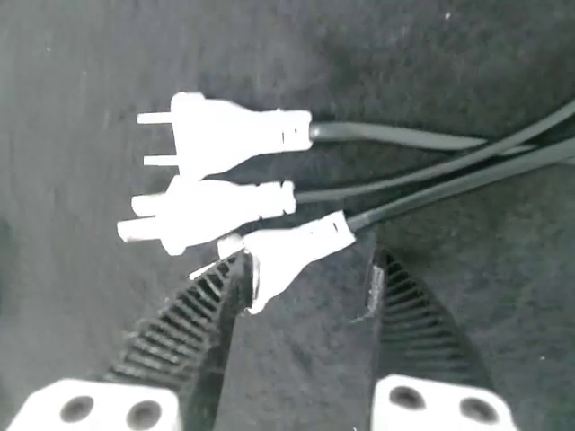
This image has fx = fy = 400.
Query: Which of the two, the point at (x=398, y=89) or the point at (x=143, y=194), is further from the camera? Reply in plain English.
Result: The point at (x=143, y=194) is the more distant one.
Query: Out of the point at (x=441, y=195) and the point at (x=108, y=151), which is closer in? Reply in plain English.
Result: That's the point at (x=441, y=195).
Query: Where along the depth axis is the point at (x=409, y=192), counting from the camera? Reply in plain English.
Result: The point at (x=409, y=192) sits about 5 inches away.
